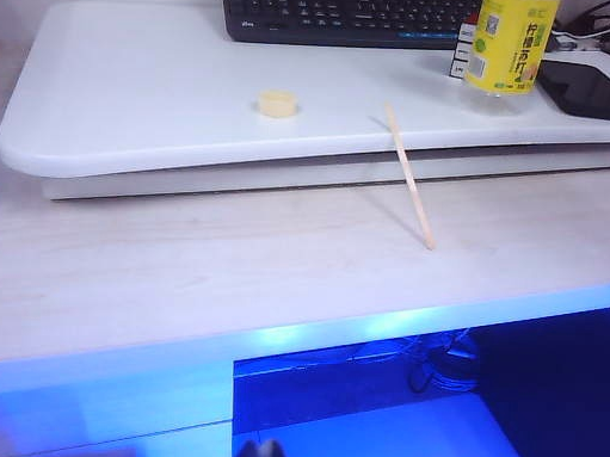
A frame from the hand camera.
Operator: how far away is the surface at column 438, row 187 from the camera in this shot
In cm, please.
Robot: 51.6 cm
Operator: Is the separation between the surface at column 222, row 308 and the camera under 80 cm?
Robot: yes
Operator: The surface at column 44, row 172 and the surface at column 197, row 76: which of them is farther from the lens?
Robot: the surface at column 197, row 76
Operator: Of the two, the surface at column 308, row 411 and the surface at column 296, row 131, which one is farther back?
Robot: the surface at column 308, row 411
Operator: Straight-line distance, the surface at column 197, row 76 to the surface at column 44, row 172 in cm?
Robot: 20.8 cm
